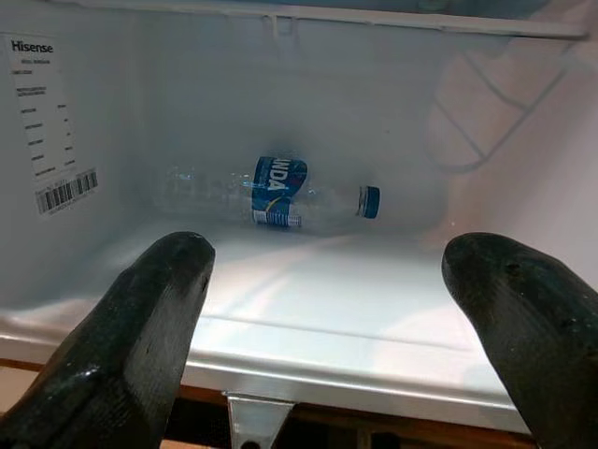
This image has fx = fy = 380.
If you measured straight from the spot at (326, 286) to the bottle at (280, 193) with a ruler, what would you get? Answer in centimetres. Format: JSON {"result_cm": 9.3}
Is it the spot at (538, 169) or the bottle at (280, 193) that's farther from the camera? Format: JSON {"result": "bottle at (280, 193)"}
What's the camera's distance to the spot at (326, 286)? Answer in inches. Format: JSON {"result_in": 11.5}
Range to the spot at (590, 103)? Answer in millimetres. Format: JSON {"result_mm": 214}
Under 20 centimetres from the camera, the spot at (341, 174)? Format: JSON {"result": false}
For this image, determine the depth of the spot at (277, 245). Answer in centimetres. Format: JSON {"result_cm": 33.5}
